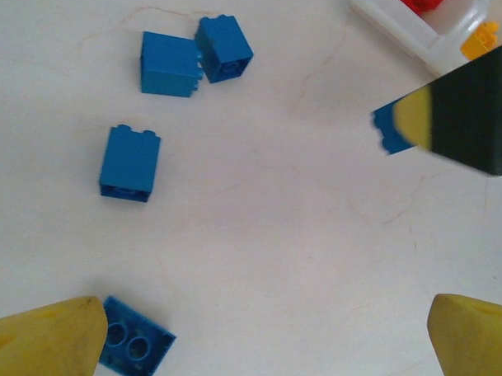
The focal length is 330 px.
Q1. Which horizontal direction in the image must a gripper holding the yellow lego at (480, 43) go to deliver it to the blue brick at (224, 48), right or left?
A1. left

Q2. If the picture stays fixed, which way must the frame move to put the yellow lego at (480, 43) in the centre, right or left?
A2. right

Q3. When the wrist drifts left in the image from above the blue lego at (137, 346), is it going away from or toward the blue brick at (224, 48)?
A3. away from

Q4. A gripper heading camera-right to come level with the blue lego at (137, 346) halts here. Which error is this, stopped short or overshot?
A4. overshot

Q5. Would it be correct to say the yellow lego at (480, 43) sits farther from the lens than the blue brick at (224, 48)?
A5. yes

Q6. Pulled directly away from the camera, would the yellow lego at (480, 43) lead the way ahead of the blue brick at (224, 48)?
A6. yes

